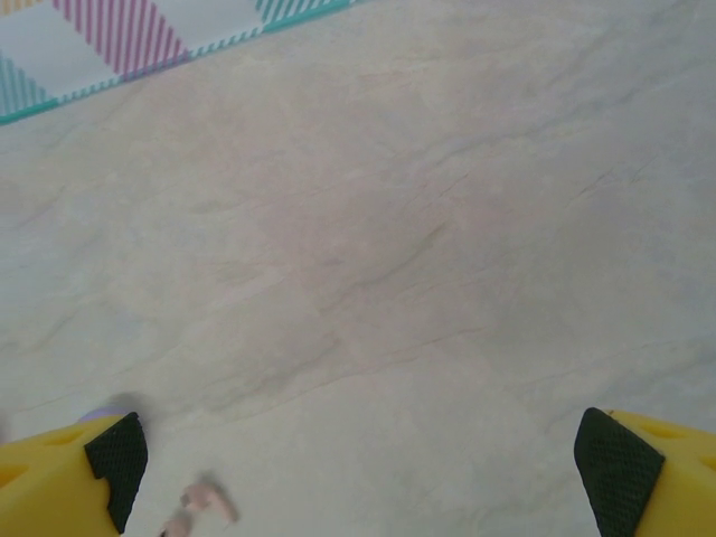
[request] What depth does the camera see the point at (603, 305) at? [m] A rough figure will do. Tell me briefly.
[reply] That's 0.23 meters.
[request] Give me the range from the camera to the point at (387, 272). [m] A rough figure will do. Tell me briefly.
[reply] 0.27 meters, roughly.
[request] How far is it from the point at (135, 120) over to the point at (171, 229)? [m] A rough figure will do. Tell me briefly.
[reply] Around 0.15 meters, point to point.
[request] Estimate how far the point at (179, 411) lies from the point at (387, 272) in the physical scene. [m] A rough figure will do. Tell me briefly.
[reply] It's about 0.16 meters.
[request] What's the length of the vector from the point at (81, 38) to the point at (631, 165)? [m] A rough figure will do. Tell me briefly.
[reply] Close to 0.50 meters.
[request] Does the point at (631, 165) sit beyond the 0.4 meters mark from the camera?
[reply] No.
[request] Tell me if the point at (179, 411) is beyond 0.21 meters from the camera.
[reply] Yes.
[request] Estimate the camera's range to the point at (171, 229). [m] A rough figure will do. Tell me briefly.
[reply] It's roughly 0.34 meters from the lens.
